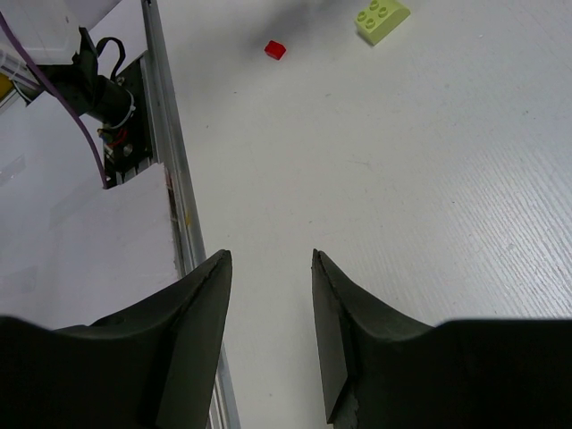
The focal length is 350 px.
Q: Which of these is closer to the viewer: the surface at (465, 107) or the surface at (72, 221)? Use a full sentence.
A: The nearer to the camera, of the surface at (465, 107) and the surface at (72, 221), is the surface at (465, 107).
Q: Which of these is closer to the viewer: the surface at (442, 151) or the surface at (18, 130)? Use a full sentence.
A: The nearer to the camera, of the surface at (442, 151) and the surface at (18, 130), is the surface at (442, 151).
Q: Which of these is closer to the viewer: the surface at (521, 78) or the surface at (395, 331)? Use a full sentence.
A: The nearer to the camera, of the surface at (521, 78) and the surface at (395, 331), is the surface at (395, 331).
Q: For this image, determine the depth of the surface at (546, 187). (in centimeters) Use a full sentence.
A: The distance from the camera to the surface at (546, 187) is 26.4 cm.
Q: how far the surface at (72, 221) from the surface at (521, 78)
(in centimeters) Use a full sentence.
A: The distance separating the surface at (72, 221) and the surface at (521, 78) is roughly 62.0 cm.
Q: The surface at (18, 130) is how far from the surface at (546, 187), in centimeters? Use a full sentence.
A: The direct distance between the surface at (546, 187) and the surface at (18, 130) works out to 95.8 cm.
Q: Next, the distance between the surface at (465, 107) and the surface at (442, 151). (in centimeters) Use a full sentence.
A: The distance separating the surface at (465, 107) and the surface at (442, 151) is roughly 4.5 cm.
